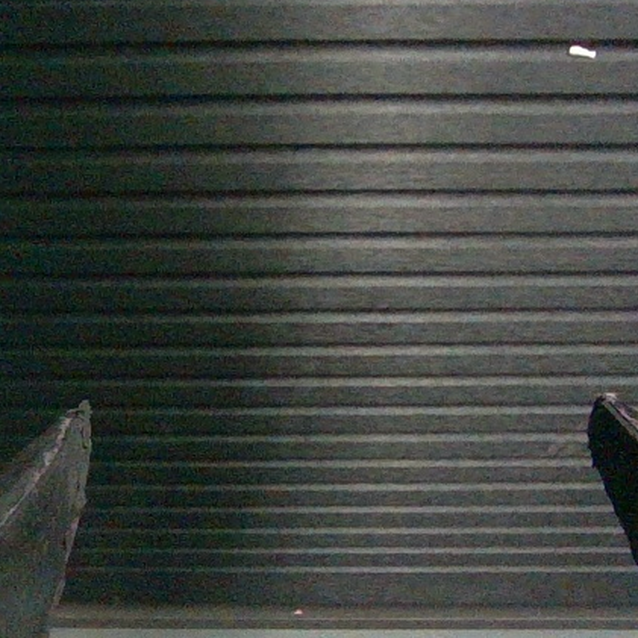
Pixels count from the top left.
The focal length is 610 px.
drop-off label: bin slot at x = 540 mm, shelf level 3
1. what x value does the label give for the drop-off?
the label gives x as 540 mm.
2. Quick one: is the small white fleck at 582,50 leftward of the tool tip? Format: JSON
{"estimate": false}
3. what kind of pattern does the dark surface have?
it has straight parallel ridges running horizontally across the view.
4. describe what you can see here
a dark, ridged surface fills most of the view, with a brighter sheen down the middle. two dark, worn-looking gripper fingers poke in from the lower left and right. there's a small white bit near the top right and a tiny reddish fleck near the bottom edge.
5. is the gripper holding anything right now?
no, nothing's in it
6. To center the gripper's aim on the small white fleck at 582,50, which vertical direction in the camera picture? Format: JSON
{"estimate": "up"}
7. Project the fingertip-to-small white fleck at 582,50 vector onto the approach axis: how long is it? (in centimeters) Format: JSON
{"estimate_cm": 20.4}
